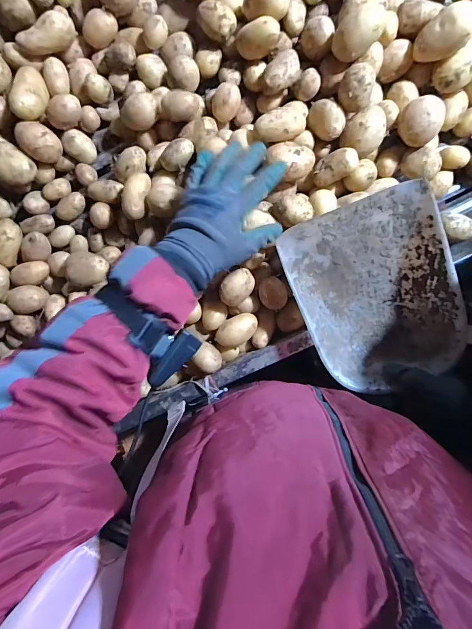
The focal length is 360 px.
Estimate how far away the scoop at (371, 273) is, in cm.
47.0
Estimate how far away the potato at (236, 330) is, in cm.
53.2
